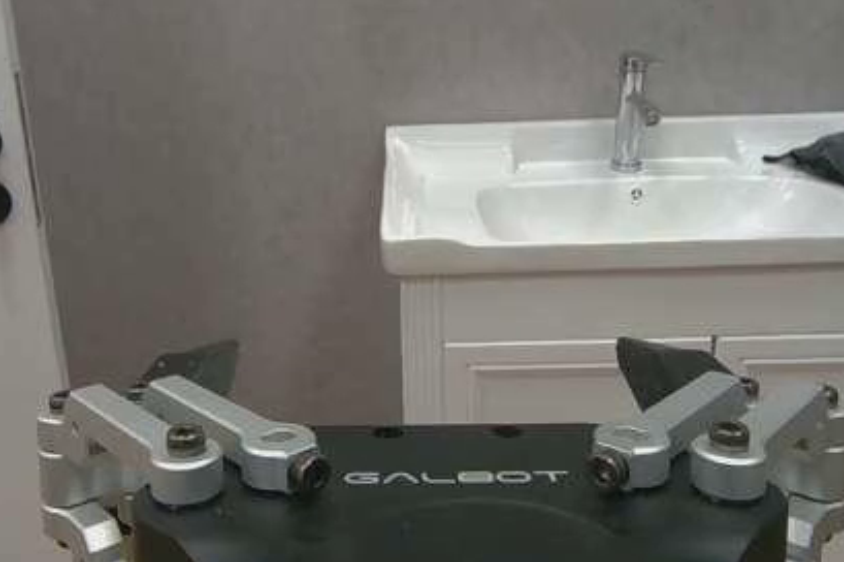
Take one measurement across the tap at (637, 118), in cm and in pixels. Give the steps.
True size ≈ 19.8 cm
Edge pixels: (634, 173), (643, 51)
Size in pixels = √((643 − 634)² + (173 − 51)²) = 122 px
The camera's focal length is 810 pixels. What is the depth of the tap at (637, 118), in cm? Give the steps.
Distance from the camera = focal length × true size ÷ size in pixels = 810 × 19.8 ÷ 122 = 131.5 cm
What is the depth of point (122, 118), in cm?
138.7
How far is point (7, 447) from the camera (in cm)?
90.1
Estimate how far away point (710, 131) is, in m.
1.351
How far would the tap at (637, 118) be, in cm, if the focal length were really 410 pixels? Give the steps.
Distance from the camera = focal length × true size ÷ size in pixels = 410 × 19.8 ÷ 122 = 66.5 cm
